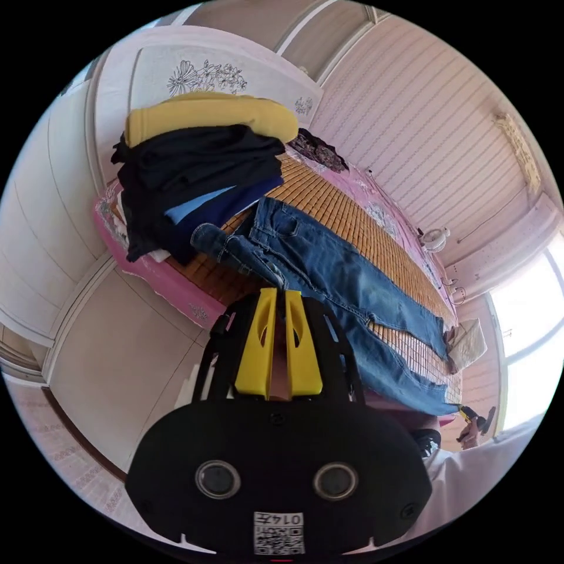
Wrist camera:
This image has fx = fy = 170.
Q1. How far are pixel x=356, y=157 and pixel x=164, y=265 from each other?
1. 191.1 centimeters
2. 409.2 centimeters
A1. 1

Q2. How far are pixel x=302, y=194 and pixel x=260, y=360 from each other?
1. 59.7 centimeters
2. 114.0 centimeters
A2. 1

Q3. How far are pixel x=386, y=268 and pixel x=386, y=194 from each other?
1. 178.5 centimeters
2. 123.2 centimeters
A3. 2

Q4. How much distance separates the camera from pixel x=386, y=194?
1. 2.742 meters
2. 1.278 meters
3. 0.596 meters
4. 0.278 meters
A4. 2

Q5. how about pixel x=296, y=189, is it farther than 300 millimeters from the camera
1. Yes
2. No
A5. 1

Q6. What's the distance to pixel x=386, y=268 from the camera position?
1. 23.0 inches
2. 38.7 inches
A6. 1

